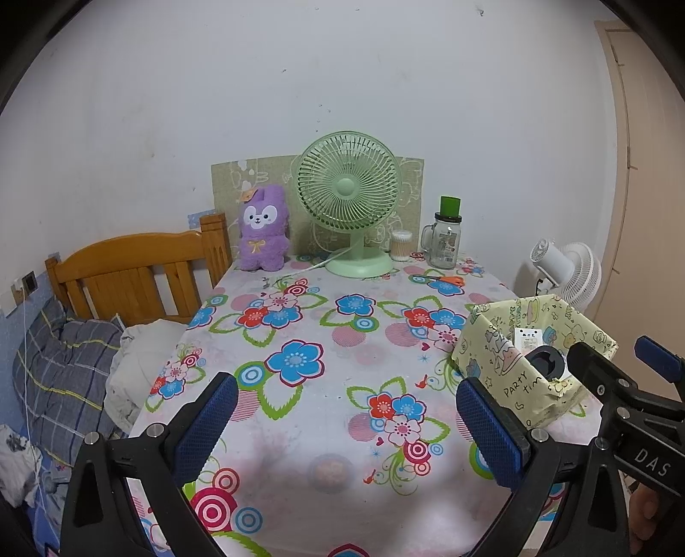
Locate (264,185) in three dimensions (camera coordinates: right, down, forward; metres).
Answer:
(-0.218, -0.307, 0.642)

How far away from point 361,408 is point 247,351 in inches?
7.70

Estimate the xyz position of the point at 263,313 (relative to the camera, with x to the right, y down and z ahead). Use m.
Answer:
(-0.152, 0.026, 0.469)

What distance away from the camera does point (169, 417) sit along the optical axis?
252 mm

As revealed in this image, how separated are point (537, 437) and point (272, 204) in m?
0.668

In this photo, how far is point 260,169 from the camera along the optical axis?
24.41 inches

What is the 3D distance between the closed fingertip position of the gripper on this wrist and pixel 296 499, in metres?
0.166

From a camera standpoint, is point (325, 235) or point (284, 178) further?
point (325, 235)

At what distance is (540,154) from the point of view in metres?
0.628

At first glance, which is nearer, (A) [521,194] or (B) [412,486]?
(B) [412,486]

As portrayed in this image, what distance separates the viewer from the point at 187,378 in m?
0.317

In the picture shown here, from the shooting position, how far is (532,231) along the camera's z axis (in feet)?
2.526

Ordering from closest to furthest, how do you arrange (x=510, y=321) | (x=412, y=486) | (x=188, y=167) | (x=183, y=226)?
(x=412, y=486) → (x=510, y=321) → (x=188, y=167) → (x=183, y=226)

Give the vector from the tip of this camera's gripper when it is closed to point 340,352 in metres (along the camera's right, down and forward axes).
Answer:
(-0.007, 0.043, 0.247)

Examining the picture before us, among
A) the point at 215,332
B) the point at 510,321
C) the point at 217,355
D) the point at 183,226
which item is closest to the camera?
the point at 510,321

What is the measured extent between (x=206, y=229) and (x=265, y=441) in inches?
23.43

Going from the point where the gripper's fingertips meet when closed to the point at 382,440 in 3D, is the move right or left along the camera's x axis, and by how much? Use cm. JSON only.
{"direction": "right", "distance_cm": 4.0}

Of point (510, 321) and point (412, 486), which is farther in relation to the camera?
point (510, 321)

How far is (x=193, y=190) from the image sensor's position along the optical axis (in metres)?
0.615

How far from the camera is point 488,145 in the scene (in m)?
0.622

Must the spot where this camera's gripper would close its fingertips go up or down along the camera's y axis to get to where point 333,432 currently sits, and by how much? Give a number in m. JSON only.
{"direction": "down", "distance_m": 0.109}

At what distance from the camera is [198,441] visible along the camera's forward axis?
0.069 metres

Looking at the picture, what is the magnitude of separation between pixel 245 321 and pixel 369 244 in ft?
1.453

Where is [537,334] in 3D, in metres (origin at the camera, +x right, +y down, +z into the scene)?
(0.262, 0.048, 0.288)

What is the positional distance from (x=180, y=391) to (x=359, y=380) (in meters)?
0.248

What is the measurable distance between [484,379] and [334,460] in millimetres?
193

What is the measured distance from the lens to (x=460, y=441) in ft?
0.781
